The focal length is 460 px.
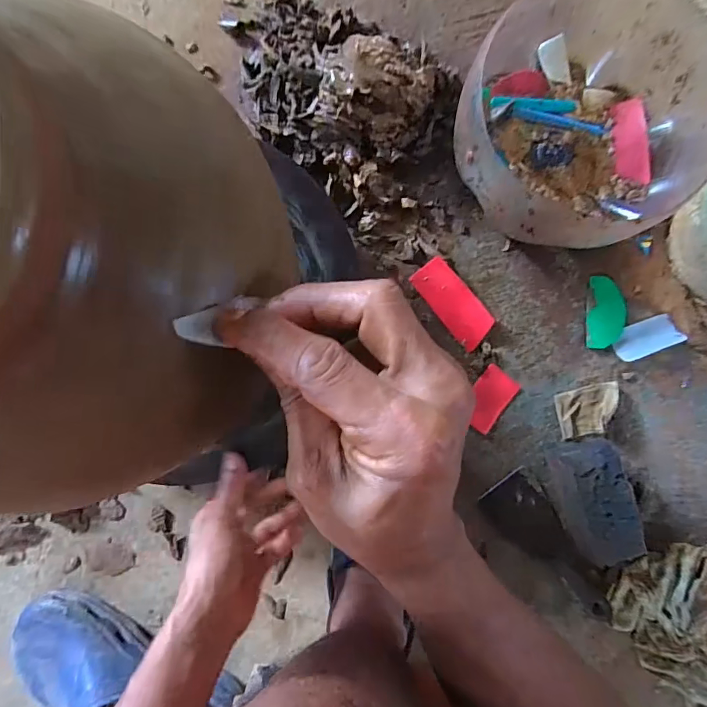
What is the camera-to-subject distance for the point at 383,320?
0.586 feet

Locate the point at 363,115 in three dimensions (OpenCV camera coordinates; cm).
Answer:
(1.1, -25.4, 48.3)

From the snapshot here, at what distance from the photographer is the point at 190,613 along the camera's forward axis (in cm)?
34.8

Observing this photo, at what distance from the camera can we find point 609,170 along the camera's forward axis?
51.9cm

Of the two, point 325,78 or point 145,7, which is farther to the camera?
point 145,7

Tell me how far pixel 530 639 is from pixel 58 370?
28.5 centimetres

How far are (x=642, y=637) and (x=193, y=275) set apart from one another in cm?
62.3

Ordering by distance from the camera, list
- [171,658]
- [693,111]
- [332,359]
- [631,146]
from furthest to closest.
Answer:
[631,146], [693,111], [171,658], [332,359]

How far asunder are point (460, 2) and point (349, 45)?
0.170 meters

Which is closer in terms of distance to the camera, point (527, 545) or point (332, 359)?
point (332, 359)

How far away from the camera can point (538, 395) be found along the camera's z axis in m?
0.532

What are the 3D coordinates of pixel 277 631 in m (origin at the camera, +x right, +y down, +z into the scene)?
(-0.087, 0.314, 0.520)

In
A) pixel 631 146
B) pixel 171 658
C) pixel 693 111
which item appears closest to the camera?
pixel 171 658

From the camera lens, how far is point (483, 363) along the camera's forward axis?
0.529m

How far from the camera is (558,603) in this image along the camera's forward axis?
519 millimetres

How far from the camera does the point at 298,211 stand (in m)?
0.441

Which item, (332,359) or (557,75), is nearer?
(332,359)

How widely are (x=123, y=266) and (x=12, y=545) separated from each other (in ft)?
1.714

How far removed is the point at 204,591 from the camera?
0.358 metres

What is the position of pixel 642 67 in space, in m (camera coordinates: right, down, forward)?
(0.318, -0.315, 0.495)

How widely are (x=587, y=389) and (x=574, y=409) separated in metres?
0.028

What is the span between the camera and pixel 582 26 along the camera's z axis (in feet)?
1.598

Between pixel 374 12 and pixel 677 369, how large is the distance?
1.808ft
